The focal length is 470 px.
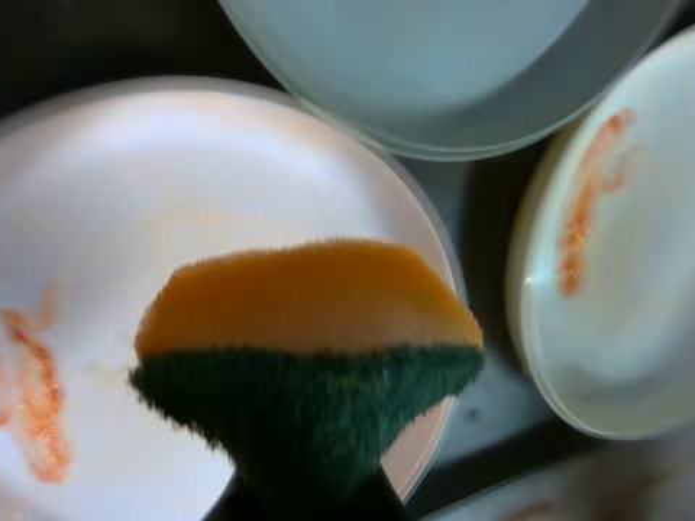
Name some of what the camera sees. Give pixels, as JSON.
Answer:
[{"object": "sponge", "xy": [310, 348]}]

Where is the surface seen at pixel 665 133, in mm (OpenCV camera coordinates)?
(147, -59, 227)

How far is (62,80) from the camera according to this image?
0.131m

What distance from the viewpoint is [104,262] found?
0.488ft

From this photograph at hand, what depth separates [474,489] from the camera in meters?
0.247

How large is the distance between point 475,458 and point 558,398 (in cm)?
5.1

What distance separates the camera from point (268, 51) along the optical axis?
148 millimetres

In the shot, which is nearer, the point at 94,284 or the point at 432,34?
the point at 94,284

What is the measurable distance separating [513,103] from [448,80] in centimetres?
2.7

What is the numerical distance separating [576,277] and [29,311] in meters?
0.228

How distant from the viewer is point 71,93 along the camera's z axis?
0.435 ft

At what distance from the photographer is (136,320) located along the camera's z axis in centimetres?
15.7

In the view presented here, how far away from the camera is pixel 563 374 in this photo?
0.243 metres

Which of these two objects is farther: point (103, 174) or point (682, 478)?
point (682, 478)

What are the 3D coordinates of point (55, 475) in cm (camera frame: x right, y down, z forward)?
(-10.5, 7.7, 16.0)

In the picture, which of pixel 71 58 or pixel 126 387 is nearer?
pixel 71 58

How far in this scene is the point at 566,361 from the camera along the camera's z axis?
244 mm

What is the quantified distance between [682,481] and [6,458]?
38.6 centimetres
